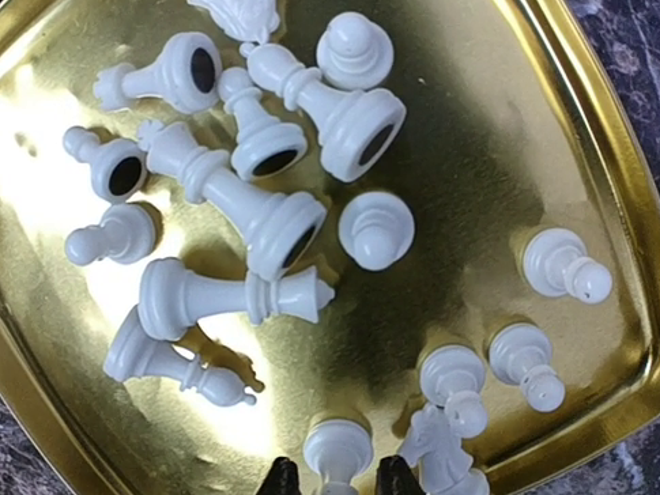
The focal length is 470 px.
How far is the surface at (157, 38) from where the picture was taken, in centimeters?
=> 9.7 cm
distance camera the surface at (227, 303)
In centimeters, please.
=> 9.8 cm
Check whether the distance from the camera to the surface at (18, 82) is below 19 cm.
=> yes
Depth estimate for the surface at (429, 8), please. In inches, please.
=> 3.6 in
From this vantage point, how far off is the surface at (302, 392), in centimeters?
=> 11.3 cm
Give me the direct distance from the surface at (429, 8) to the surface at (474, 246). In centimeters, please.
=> 5.4 cm
